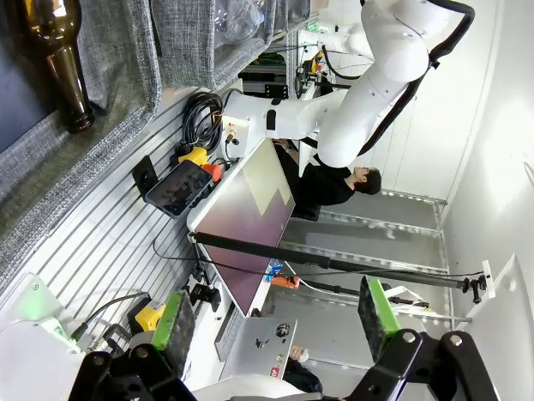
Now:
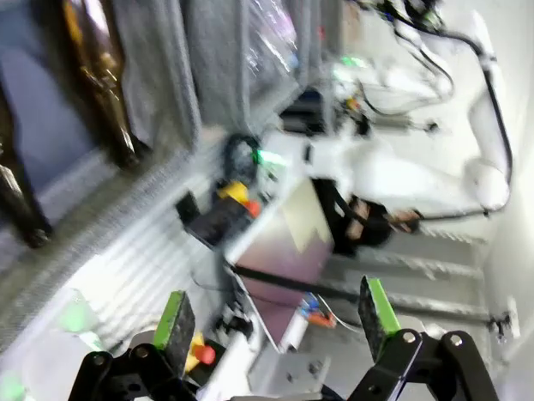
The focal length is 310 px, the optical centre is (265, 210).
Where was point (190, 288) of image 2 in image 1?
[153, 259]
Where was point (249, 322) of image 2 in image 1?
[214, 289]
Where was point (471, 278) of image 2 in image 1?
[431, 238]
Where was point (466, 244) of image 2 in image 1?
[425, 204]
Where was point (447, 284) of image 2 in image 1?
[407, 244]
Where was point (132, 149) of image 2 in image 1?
[82, 110]
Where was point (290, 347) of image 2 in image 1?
[255, 311]
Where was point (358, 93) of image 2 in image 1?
[320, 55]
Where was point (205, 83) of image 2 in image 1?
[164, 35]
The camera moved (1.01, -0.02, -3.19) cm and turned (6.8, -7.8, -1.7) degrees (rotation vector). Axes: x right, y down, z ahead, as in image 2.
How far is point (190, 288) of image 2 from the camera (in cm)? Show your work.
Same point in image 1: (153, 259)
Lens distortion: too large to triangulate
Depth: about 69.8 cm
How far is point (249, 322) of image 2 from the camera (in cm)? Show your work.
Same point in image 1: (214, 289)
Lens distortion: small
With the camera's turn undone = (214, 289) rotated by (-6.8, 7.8, 1.7) degrees = (253, 327)
Parallax in y = 327 - 322 = 5 px, too small to triangulate
Depth: about 81.2 cm
